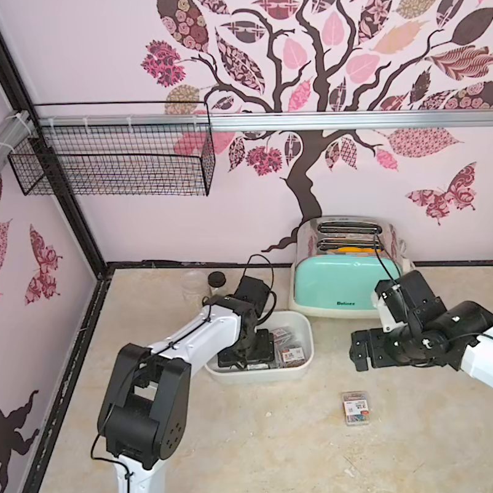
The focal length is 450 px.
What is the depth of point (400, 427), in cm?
93.6
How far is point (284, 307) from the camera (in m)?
1.136
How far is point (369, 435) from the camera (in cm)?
92.6
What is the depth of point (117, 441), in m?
0.549
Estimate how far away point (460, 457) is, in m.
0.896
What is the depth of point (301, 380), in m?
1.005
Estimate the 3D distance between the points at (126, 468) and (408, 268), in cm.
77.0
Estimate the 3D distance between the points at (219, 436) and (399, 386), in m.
0.409
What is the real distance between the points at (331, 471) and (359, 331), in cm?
31.8
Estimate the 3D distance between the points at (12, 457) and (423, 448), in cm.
82.4
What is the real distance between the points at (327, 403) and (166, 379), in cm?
50.8
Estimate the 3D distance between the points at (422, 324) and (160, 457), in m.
0.381
